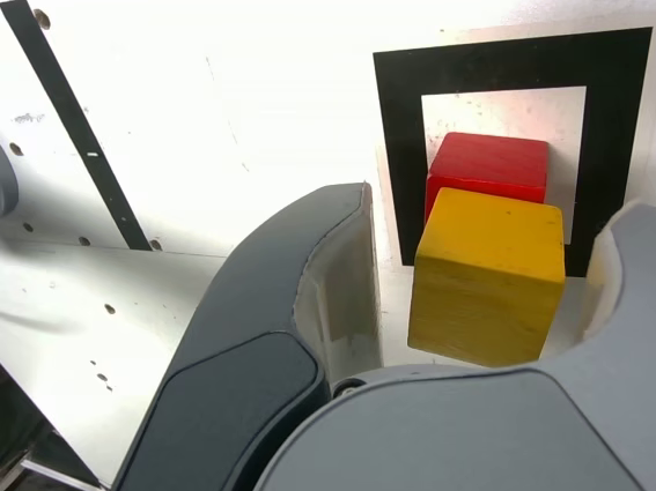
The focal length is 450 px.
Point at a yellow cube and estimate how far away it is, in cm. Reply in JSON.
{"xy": [489, 272], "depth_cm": 12.3}
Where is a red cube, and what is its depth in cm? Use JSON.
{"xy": [500, 165], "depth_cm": 16.2}
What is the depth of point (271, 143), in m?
0.219
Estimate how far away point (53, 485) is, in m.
1.833
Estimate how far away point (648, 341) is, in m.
0.063
